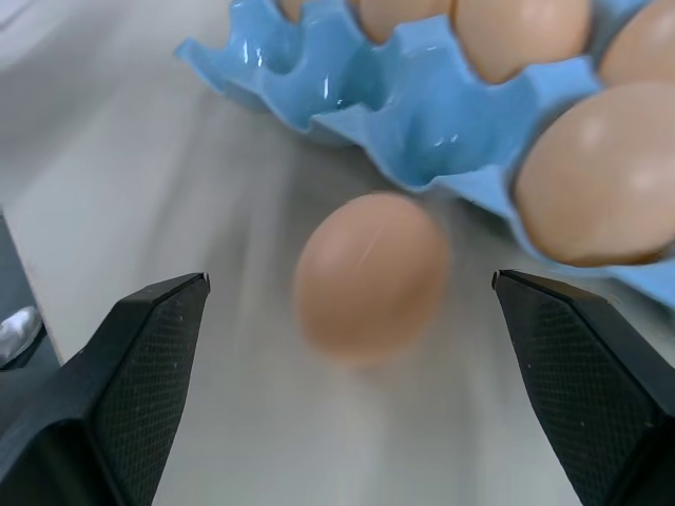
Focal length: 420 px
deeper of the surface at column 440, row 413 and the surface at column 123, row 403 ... surface at column 440, row 413
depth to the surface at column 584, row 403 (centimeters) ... 6.7
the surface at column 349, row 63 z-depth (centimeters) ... 16.8
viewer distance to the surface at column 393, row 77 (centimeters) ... 14.8
